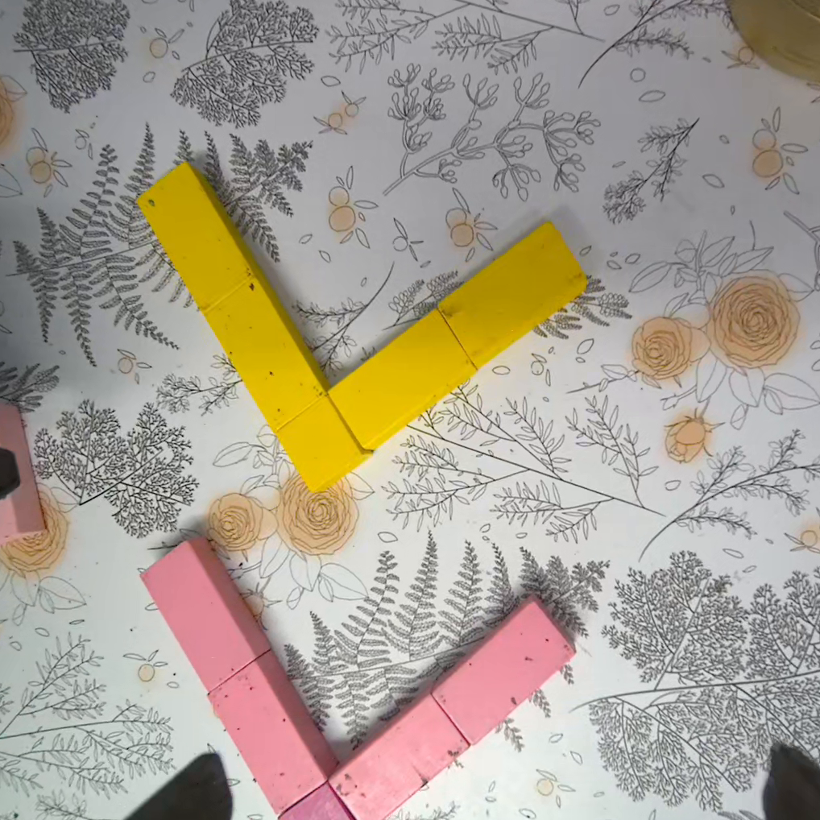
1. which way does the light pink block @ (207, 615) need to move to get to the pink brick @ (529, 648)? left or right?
Right
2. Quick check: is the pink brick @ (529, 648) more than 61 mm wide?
Nope
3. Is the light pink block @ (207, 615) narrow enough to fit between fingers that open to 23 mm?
Nope
